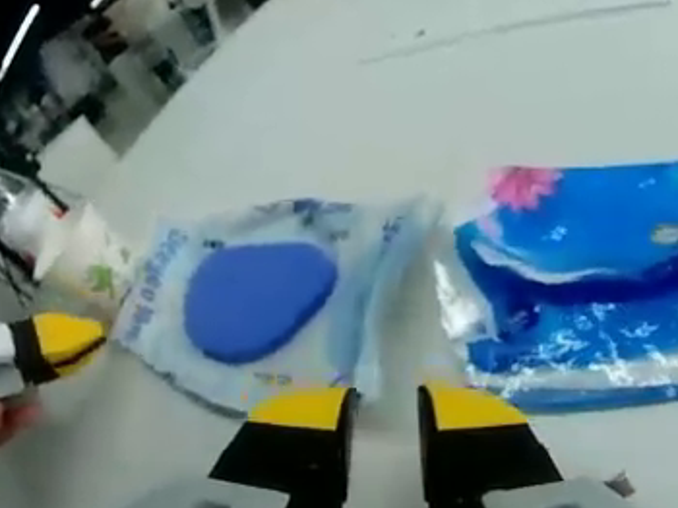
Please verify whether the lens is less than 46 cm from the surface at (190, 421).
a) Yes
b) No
a

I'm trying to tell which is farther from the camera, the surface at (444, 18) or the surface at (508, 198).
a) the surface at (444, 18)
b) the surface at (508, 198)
a

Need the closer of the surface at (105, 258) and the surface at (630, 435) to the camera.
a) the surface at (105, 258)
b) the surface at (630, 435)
b

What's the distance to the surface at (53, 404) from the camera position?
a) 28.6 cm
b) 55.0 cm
a

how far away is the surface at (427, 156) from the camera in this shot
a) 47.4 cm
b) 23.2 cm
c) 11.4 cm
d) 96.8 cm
b

